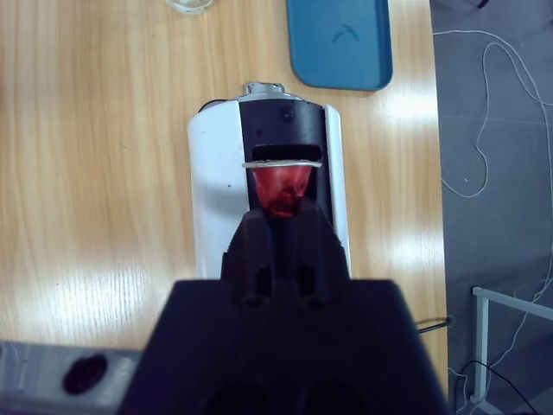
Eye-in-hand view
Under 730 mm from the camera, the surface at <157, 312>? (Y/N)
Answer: Y.
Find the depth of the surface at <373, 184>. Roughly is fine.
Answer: 415 mm.
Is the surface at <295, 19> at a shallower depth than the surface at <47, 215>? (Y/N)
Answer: N.
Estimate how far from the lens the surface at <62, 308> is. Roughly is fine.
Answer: 288 mm.
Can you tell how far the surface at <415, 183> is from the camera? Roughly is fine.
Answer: 441 mm.
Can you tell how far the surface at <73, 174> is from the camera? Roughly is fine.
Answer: 287 mm.
